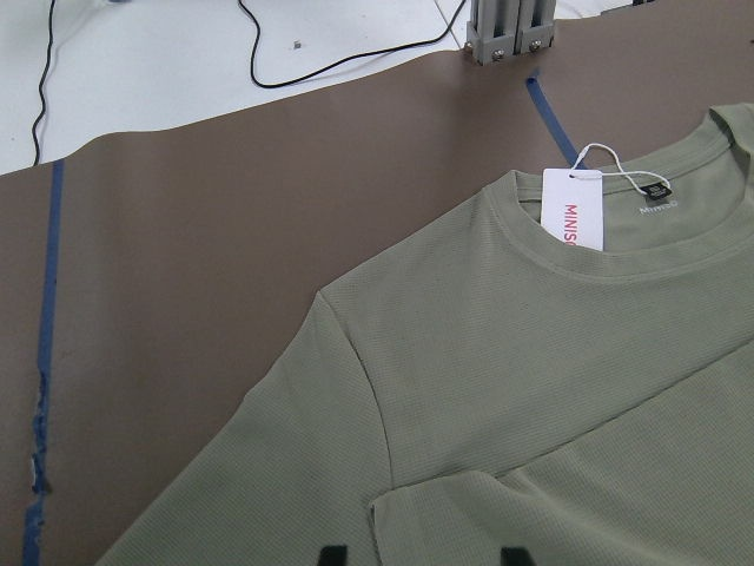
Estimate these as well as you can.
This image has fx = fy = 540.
How much jaw opening does the tag @ x=571, y=191 require (mm)?
Answer:
41 mm
